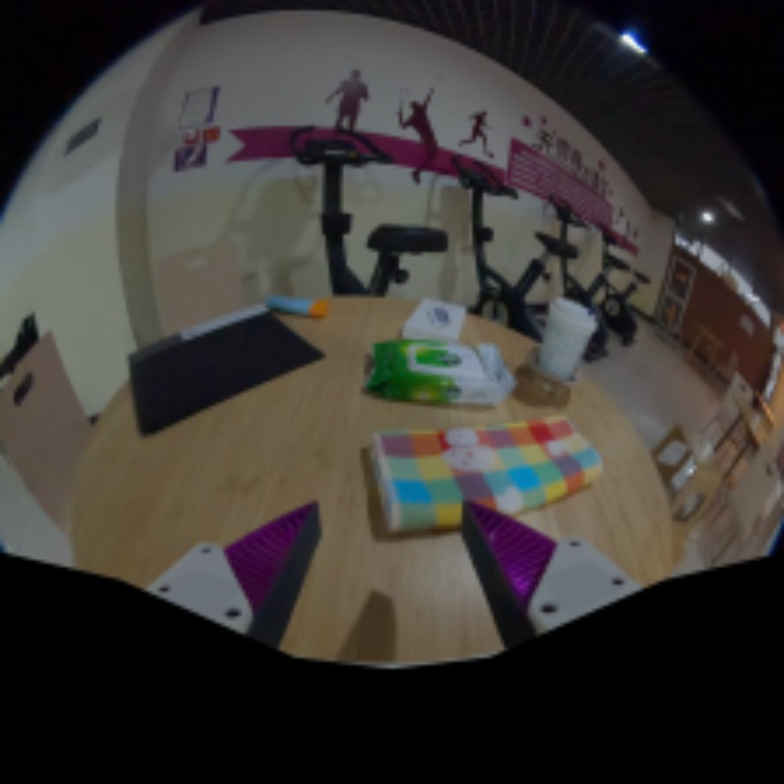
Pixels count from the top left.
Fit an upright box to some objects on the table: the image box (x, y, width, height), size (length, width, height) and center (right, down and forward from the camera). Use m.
1. colorful checkered towel: [371, 416, 231, 116], [0.287, 0.118, 0.026], [0.124, 0.087, 0.329] m

